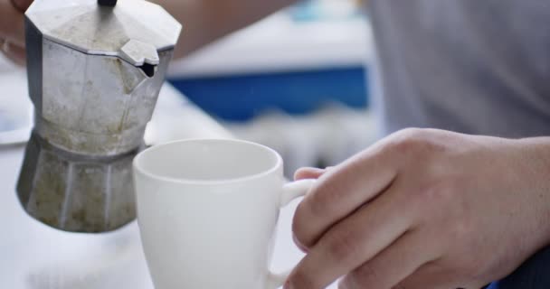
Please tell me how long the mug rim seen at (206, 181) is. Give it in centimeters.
Lengthwise, the mug rim seen at (206, 181) comes in at around 8.5 cm.
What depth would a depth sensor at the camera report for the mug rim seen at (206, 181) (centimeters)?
The mug rim seen at (206, 181) sits 54.2 cm from the camera.
